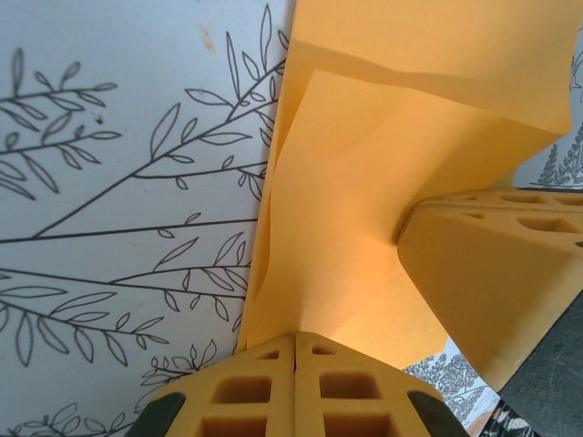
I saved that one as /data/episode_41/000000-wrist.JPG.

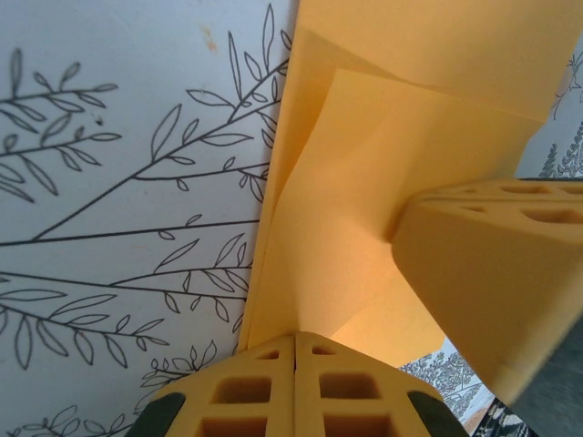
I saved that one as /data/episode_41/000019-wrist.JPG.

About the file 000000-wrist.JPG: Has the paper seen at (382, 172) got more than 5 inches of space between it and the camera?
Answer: no
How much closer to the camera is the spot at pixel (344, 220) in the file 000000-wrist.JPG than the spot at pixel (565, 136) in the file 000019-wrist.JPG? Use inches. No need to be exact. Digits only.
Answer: 2
